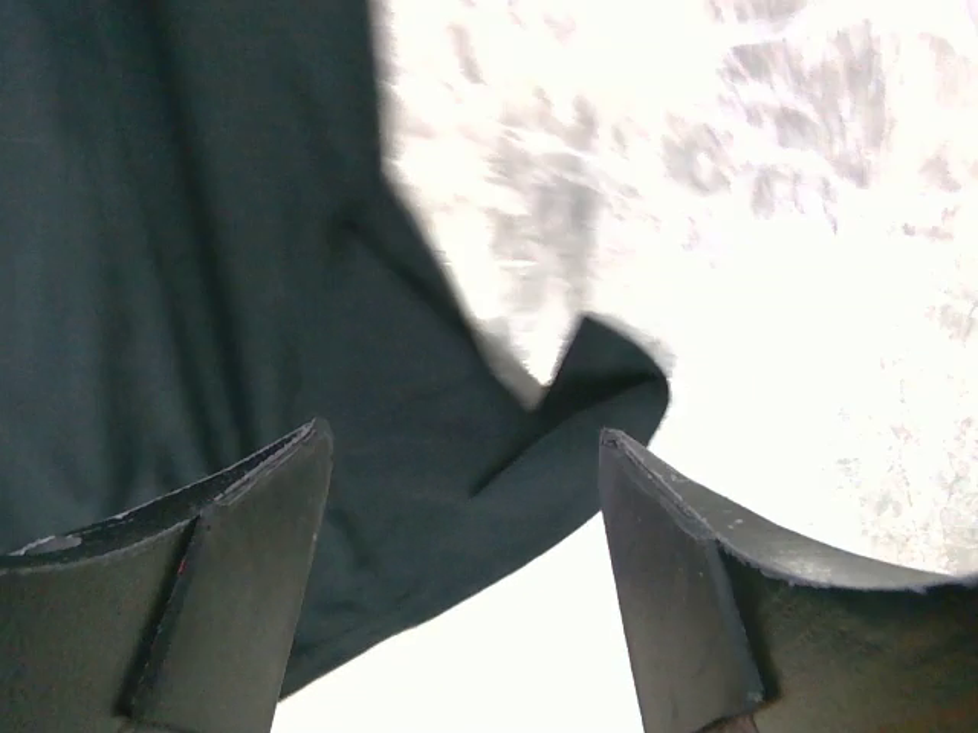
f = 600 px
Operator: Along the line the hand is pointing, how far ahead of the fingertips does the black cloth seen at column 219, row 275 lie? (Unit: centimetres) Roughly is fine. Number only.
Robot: 13
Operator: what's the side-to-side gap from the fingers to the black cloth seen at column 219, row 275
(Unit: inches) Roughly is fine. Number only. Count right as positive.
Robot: -5
